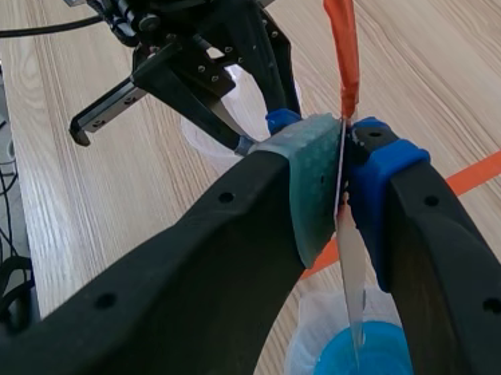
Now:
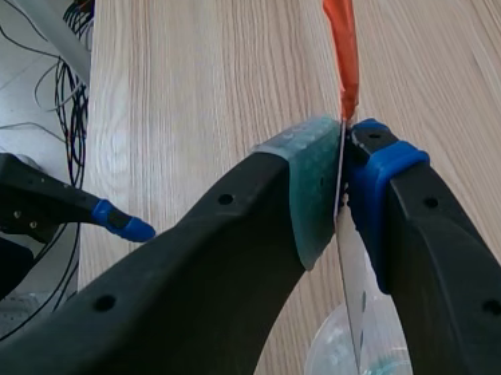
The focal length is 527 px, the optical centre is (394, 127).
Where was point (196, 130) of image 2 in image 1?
[93, 53]
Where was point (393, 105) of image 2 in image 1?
hidden
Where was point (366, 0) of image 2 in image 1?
out of view
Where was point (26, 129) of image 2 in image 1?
out of view
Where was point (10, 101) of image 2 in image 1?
out of view
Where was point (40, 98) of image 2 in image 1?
out of view
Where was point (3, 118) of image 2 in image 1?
out of view
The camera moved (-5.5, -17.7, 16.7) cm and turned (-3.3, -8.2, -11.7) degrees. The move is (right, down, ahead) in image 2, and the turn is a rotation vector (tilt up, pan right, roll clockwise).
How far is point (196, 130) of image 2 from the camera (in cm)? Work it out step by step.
In image 1: (93, 53)
Lens distortion: small
Without the rotation = (93, 53) rotated by (3.3, 8.2, 11.7) degrees = (205, -21)
Parallax in y = -21 − 130 = -151 px
Pixels from centre = -21 − 127 = -148 px
Depth = (focal length × move down − pixels from centre × move ahead) ÷ parallax = (527 × (-17.7) − (-148) × 16.7) ÷ (-151) = (-9327.9 − (-2471.6)) ÷ (-151) = -6856.3 ÷ (-151) = 45.4 cm
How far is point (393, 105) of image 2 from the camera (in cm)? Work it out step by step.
In image 1: hidden, so can't triangulate
Depth by eye ≈ 45.0 cm
